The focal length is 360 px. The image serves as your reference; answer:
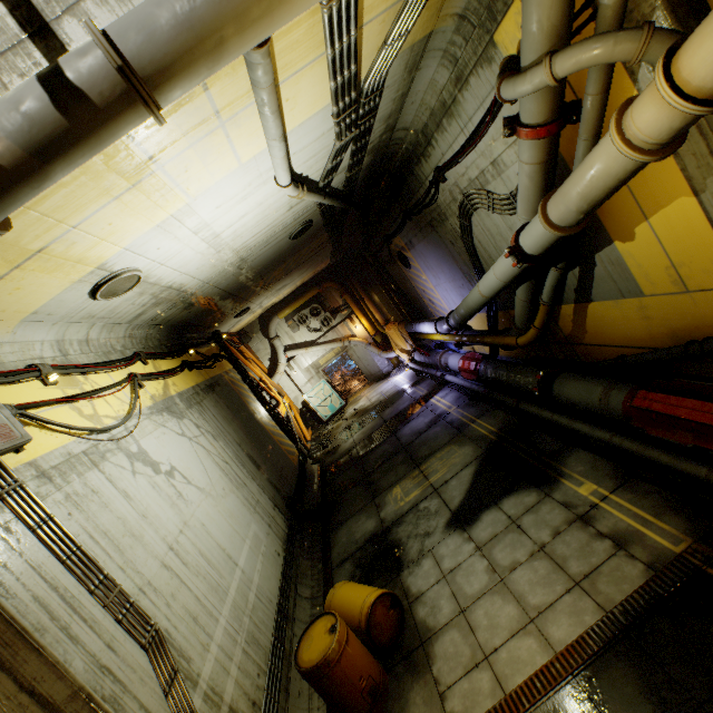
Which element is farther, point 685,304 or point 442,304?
point 442,304

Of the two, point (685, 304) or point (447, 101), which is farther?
point (447, 101)

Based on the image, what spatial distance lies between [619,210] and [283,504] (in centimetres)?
983

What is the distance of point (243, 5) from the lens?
2420mm

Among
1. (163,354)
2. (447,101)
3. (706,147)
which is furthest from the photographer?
(163,354)

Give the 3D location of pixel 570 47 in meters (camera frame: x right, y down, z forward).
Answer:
(2.16, -3.11, 3.59)

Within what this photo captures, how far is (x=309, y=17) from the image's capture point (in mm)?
3576

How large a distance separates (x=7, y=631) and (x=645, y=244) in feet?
27.7

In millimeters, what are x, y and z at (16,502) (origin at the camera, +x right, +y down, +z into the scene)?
(-3610, 1554, 3781)

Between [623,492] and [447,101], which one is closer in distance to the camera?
[623,492]

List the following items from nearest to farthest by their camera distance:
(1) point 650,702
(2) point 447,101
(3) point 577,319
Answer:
1. (1) point 650,702
2. (2) point 447,101
3. (3) point 577,319

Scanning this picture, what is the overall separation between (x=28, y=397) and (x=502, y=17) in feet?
26.8

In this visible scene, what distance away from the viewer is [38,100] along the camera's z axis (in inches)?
89.4

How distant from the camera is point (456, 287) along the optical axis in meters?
11.7

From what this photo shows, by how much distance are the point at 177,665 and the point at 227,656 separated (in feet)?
3.06

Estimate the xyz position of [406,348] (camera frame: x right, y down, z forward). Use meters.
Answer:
(2.56, -0.43, 18.44)

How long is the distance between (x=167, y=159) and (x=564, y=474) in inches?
299

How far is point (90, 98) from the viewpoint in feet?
7.68

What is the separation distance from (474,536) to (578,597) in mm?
2038

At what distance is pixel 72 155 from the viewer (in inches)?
98.3

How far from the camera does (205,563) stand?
18.8ft

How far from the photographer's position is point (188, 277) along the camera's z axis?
7.81 metres

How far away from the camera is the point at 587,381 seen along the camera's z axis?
6.78 m
